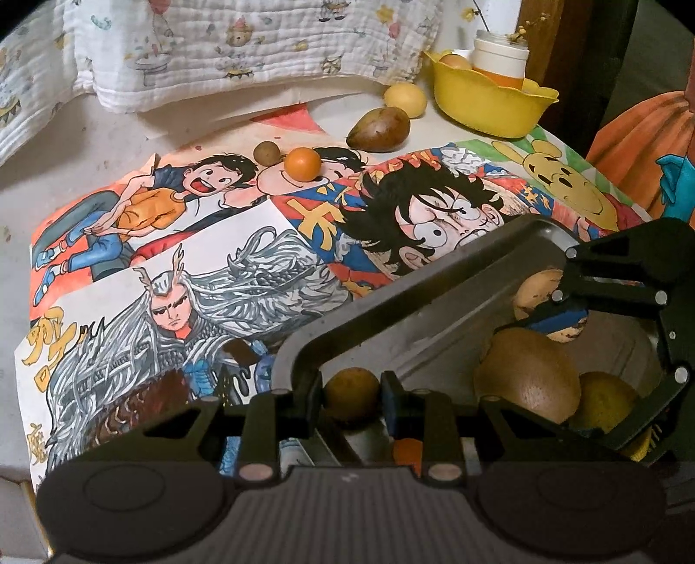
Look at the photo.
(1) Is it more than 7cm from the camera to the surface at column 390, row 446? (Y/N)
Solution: Y
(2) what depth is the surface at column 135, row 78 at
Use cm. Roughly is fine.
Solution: 16cm
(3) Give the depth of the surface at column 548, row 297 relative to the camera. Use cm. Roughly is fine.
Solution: 17cm
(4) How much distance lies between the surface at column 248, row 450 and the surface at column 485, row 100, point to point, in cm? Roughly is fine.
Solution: 46cm
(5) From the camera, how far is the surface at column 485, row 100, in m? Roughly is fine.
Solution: 0.34m
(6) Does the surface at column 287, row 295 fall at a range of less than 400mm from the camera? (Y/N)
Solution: Y
